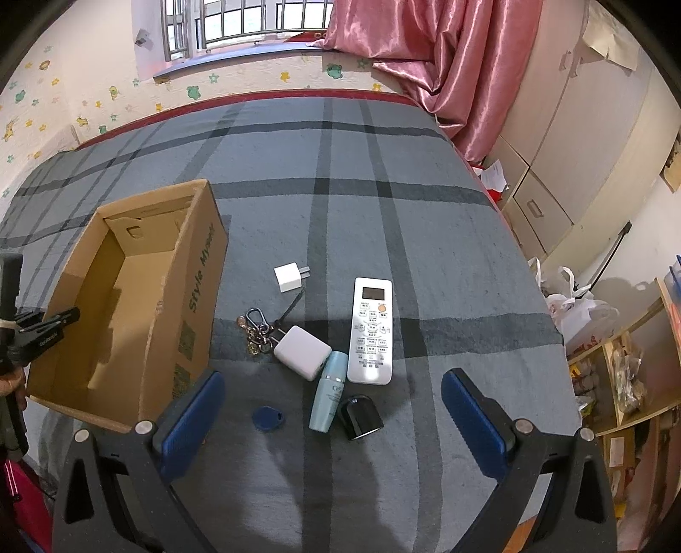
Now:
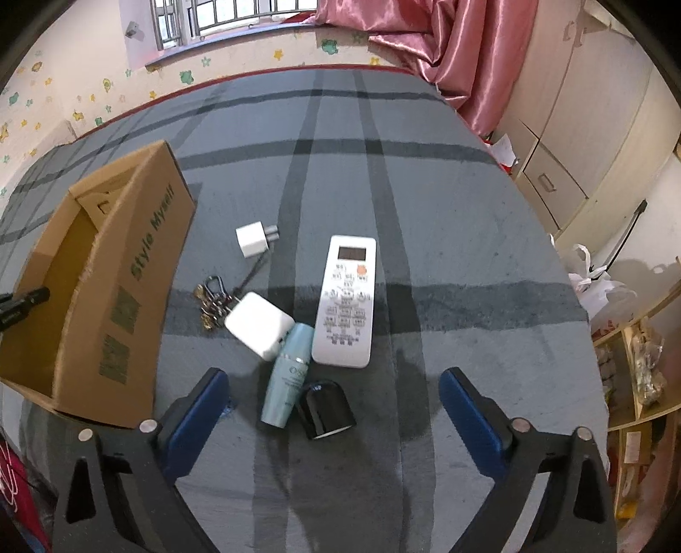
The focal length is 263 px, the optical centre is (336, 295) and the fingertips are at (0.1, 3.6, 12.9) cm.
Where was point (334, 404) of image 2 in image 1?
[368, 413]
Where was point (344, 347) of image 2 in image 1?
[372, 369]
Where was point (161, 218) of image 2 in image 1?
[206, 255]
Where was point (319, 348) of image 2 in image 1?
[352, 370]
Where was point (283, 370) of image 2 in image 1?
[326, 388]
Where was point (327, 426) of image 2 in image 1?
[363, 430]
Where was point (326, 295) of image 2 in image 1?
[356, 329]
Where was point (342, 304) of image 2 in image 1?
[369, 336]
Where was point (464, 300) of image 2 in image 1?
[460, 331]
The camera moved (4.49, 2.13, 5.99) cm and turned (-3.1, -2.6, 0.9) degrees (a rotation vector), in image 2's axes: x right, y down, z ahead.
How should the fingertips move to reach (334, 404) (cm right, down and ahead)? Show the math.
In image 1: (368, 413)
Lens distortion: too large to triangulate
Depth by eye ≈ 17.4 cm
Right of the camera ≈ -0.1 cm
Down from the camera ≈ 7.7 cm
Offset = (right, down, depth) - fingertips = (-0.1, 7.7, 17.4) - (0.1, 3.6, 12.9) = (-0.2, 4.1, 4.5) cm
Between the fingers? no
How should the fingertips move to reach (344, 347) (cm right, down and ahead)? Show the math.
In image 1: (372, 369)
Lens distortion: small
Without the rotation = (372, 369) rotated by (3.1, 2.6, -0.9) degrees = (385, 354)
Disparity in x = 385 - 344 = 41 px
Pixels from centre = 385 - 336 = 49 px
Depth = (focal length · move right - pixels from centre · move ahead) / disparity = (263 · 4.49 - 49 · 5.99) / 41 = (1180.87 - 293.51) / 41 = 887.36 / 41 = 21.6 cm
Right of the camera = (x - centre x) · depth / focal length = (344 - 336) · 21.6 / 263 = 0.7 cm
Down from the camera = (y - centre y) · depth / focal length = (347 - 295) · 21.6 / 263 = 4.3 cm
Offset = (right, down, depth) - fingertips = (0.7, 4.3, 21.6) - (0.1, 3.6, 12.9) = (0.6, 0.7, 8.7) cm
Between the fingers? no
